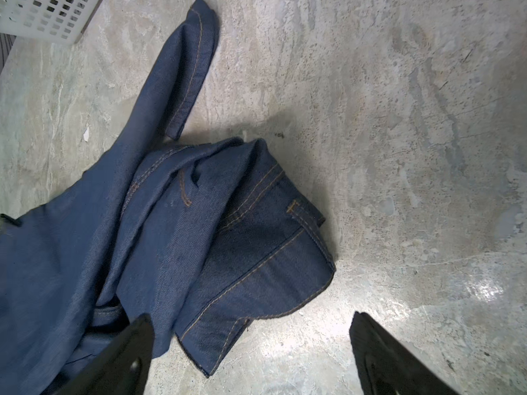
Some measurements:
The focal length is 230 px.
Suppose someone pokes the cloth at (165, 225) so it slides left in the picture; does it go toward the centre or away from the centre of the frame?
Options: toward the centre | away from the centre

away from the centre

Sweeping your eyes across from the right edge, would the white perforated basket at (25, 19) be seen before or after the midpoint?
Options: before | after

after

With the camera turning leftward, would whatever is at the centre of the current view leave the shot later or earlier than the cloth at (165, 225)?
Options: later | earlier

earlier

